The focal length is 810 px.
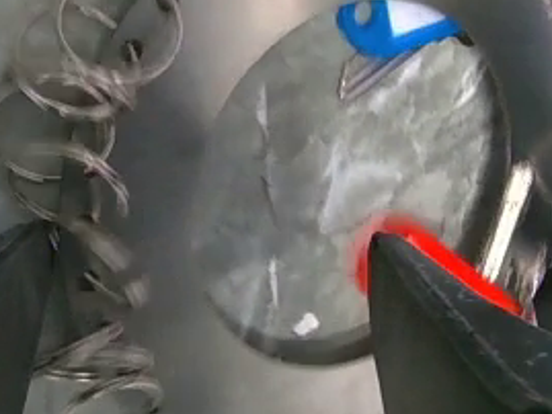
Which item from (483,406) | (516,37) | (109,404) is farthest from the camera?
(516,37)

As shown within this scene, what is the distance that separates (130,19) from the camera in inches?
5.75

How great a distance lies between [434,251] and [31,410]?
10.6 centimetres

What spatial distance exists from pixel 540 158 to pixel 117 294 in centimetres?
12.0

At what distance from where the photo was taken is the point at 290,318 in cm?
19.3

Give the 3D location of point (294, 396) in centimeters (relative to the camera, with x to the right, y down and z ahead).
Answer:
(0.4, 4.5, 19.7)

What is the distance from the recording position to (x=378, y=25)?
174mm

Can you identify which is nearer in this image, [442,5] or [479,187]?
[442,5]

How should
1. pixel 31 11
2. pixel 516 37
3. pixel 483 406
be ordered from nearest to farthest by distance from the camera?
1. pixel 483 406
2. pixel 31 11
3. pixel 516 37

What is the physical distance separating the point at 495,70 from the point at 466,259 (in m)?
0.05

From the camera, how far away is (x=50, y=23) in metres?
0.14

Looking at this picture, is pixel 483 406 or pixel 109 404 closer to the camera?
pixel 483 406

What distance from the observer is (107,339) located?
0.17 meters

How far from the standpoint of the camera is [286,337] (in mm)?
194

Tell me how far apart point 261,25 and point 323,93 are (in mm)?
25

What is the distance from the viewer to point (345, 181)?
0.622 feet

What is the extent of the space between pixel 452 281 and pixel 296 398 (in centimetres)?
9.1

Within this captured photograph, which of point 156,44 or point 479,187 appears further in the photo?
point 479,187

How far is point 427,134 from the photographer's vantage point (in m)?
0.20

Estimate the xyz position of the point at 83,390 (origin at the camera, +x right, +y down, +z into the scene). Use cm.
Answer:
(-4.0, 3.8, 16.8)

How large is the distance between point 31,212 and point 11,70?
0.03 m

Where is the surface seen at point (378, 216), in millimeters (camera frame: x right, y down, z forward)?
(25, 2, 199)

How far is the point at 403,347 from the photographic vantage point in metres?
0.12
